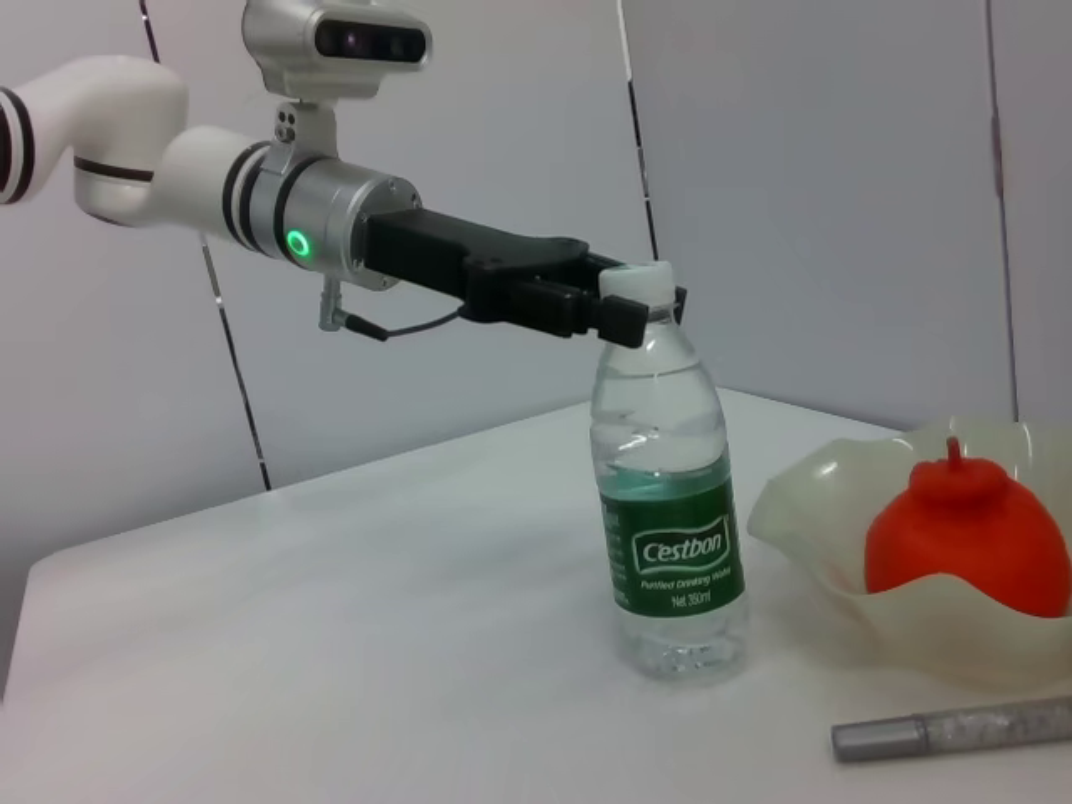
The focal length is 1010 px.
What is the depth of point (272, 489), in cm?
88.7
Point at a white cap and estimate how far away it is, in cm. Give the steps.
Position in the image: (649, 283)
Edges: (600, 284), (675, 284)
Apparent size = 675 - 600 = 75 px
Actual size ≈ 3.1 cm
Distance = focal length · actual size / apparent size = 1010 · 3.1 / 75 = 41.7 cm
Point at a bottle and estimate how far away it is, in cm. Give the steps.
Position in the image: (660, 444)
Edges: (637, 267), (689, 676)
Apparent size = √((689 - 637)² + (676 - 267)²) = 412 px
Actual size ≈ 18.1 cm
Distance = focal length · actual size / apparent size = 1010 · 18.1 / 412 = 44.4 cm
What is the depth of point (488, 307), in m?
0.424
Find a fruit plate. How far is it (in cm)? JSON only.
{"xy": [935, 623], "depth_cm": 39.5}
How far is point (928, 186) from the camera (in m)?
0.661
